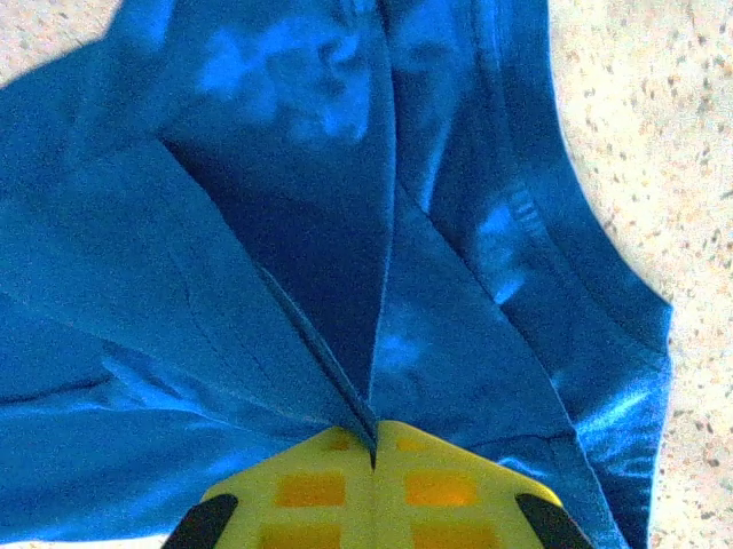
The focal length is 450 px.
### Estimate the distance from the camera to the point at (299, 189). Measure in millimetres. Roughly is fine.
183

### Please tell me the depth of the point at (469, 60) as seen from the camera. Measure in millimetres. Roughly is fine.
159

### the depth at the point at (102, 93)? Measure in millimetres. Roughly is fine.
186

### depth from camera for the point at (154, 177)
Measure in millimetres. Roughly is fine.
184

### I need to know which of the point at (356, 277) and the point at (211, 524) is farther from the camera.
point at (356, 277)

